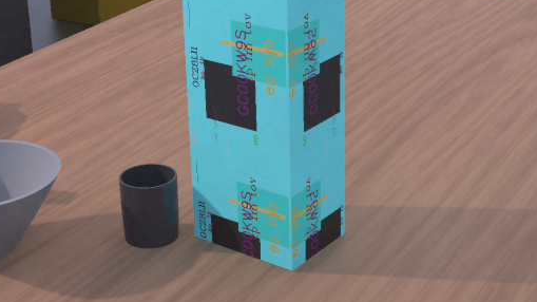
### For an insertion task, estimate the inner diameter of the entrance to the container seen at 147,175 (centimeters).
3.9

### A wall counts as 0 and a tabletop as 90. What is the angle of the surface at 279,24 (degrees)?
0

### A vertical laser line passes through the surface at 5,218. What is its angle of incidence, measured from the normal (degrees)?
59

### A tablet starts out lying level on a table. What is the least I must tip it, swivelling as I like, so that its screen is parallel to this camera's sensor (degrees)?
66

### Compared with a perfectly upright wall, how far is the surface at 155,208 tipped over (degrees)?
1

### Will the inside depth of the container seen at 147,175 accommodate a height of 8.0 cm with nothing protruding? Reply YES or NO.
NO

